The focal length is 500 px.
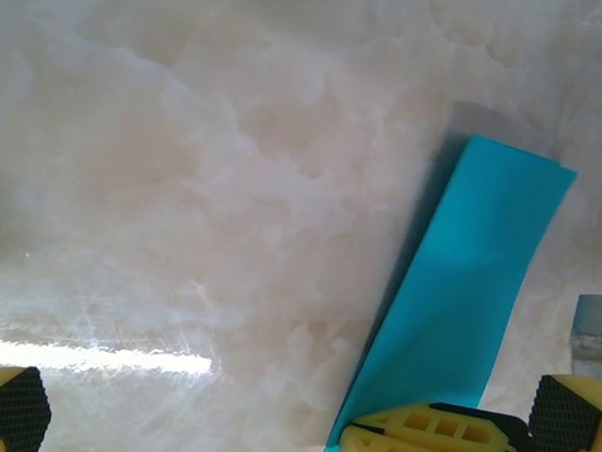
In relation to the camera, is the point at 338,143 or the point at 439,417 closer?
the point at 338,143

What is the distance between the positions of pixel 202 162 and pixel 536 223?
17.4 centimetres

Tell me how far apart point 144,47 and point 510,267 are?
19.4 centimetres

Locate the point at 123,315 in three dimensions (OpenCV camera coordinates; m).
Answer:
(-0.049, 0.025, 0.135)

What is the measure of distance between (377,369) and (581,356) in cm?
8.7

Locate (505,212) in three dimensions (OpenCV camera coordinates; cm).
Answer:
(8.9, -0.6, 21.8)

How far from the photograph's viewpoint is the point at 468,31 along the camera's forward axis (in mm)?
173

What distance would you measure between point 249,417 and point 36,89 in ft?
0.421

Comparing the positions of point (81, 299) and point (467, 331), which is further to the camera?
point (467, 331)

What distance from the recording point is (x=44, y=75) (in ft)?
0.342

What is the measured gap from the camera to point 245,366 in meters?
0.168

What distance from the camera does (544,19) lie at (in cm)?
19.5

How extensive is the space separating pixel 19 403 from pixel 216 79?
3.35 inches

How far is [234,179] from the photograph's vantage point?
0.140 metres

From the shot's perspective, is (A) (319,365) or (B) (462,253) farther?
(B) (462,253)

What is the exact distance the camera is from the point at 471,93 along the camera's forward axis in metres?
0.185

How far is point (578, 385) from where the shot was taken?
0.283 ft

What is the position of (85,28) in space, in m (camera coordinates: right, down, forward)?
(-0.047, -0.043, 0.106)

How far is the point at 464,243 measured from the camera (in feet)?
0.691

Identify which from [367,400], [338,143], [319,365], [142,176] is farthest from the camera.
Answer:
[367,400]

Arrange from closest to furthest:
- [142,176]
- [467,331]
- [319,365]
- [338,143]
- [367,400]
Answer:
[142,176], [338,143], [319,365], [367,400], [467,331]

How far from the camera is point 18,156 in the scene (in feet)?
0.350

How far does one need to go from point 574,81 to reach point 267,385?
18.6 centimetres
